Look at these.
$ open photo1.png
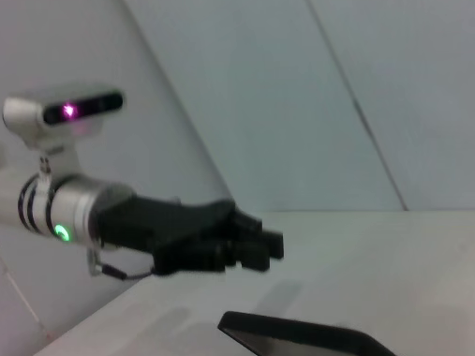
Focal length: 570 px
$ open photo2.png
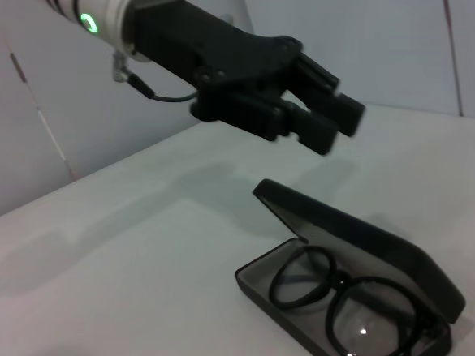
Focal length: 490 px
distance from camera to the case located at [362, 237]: 29.6 cm
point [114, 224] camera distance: 59.9 cm
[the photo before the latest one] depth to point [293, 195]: 89.0 cm
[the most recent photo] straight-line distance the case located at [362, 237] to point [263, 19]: 57.4 cm
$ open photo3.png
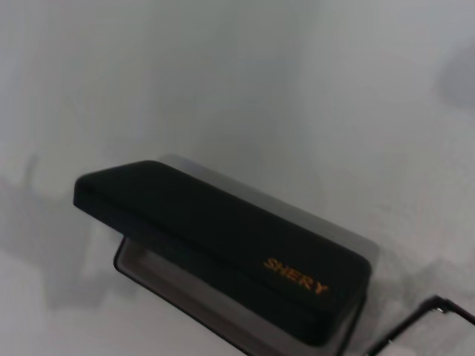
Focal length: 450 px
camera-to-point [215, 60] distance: 32.1 cm
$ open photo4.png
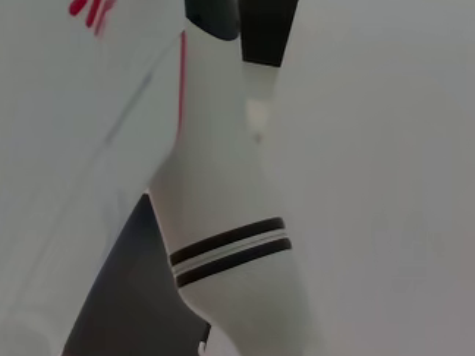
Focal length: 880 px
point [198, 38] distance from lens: 45.6 cm
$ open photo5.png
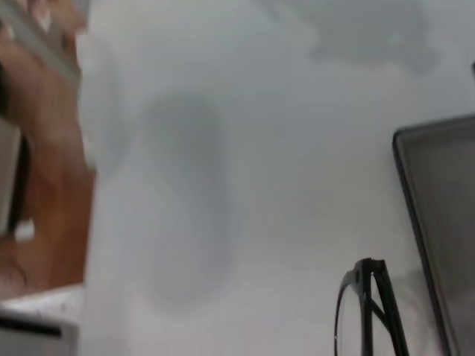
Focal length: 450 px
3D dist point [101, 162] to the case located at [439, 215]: 25.1 cm
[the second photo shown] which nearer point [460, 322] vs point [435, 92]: point [460, 322]
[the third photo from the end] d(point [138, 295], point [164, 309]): 2.5 cm
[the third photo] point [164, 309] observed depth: 32.1 cm
